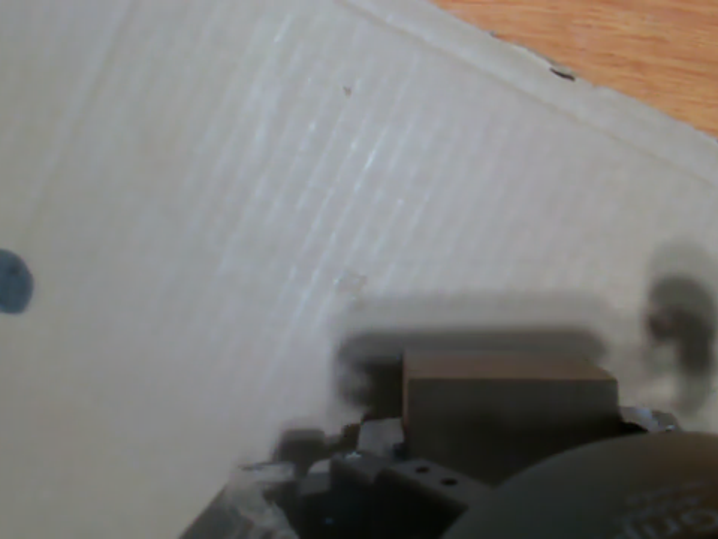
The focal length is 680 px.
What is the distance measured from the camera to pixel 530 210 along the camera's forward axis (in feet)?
0.803

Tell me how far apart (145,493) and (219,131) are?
13.4cm

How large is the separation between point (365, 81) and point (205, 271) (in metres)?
0.089

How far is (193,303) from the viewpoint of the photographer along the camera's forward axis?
0.247 meters

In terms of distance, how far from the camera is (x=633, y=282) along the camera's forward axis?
0.804 feet

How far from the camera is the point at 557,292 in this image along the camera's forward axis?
245mm

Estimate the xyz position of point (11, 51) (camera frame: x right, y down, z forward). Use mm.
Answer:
(-122, -77, 244)

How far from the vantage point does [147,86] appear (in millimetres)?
244

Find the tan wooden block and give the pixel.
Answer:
[501,397]

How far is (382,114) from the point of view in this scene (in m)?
0.244

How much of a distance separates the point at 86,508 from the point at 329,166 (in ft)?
0.499

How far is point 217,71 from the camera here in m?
0.244

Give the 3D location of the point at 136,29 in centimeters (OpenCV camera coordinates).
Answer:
(-7.8, -8.5, 24.4)

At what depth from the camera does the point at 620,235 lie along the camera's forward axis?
0.803ft

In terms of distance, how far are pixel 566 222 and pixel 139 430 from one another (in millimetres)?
172
